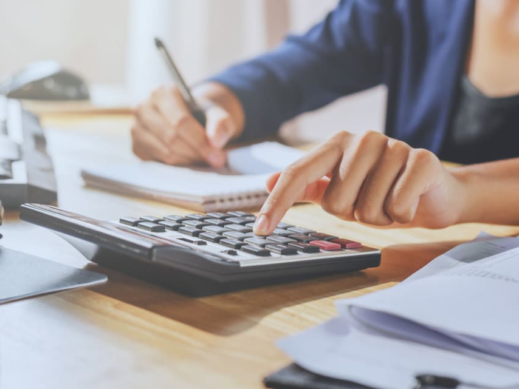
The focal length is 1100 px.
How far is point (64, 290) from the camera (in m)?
0.620
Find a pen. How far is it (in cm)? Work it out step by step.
Location: (181, 84)
Edges: (155, 37), (204, 125)
Apparent size = √((204 − 155)² + (125 − 37)²) = 101 px
Real size ≈ 8.9 cm
Depth = focal length × real size ÷ apparent size = 1100 × 8.9 ÷ 101 = 96.9 cm
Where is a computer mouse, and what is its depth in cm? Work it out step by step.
Location: (44, 83)
Edges: (0, 82), (86, 85)
Apparent size = √((86 − 0)² + (85 − 82)²) = 86 px
Real size ≈ 11.1 cm
Depth = focal length × real size ÷ apparent size = 1100 × 11.1 ÷ 86 = 142.0 cm
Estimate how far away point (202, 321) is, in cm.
59.5
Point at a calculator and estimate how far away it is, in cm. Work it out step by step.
Location: (205, 249)
Edges: (22, 218), (377, 264)
Apparent size = √((377 − 22)² + (264 − 218)²) = 358 px
Real size ≈ 20.8 cm
Depth = focal length × real size ÷ apparent size = 1100 × 20.8 ÷ 358 = 63.9 cm
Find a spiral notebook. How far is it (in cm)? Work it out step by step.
Location: (200, 179)
Edges: (89, 185), (302, 154)
Apparent size = √((302 − 89)² + (185 − 154)²) = 215 px
Real size ≈ 16.8 cm
Depth = focal length × real size ÷ apparent size = 1100 × 16.8 ÷ 215 = 86.0 cm
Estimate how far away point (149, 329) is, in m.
0.584
